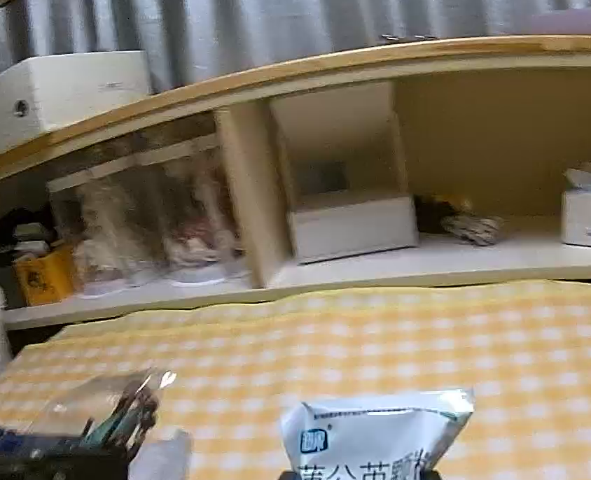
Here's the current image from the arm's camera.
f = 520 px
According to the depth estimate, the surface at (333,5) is eighty-eight centimetres from the camera.
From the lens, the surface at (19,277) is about ninety centimetres away.
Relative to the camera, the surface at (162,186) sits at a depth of eighty-three centimetres.
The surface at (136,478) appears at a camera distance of forty-one centimetres.
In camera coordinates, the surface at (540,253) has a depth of sixty-four centimetres.
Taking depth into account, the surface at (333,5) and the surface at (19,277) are seventy-six centimetres apart.
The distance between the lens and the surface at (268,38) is ninety centimetres.
